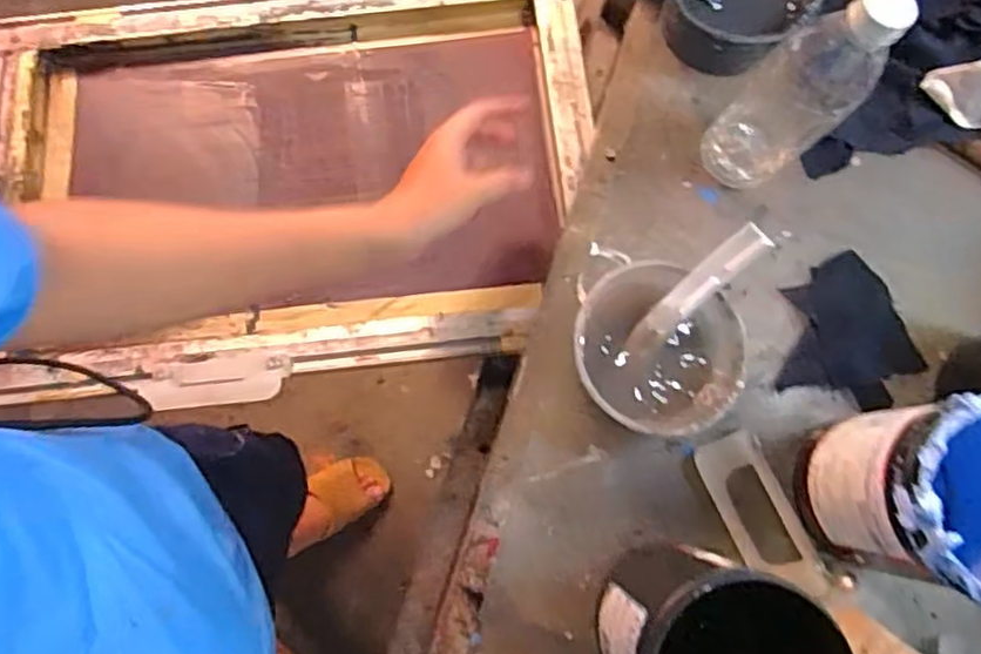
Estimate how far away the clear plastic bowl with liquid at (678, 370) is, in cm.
54.2
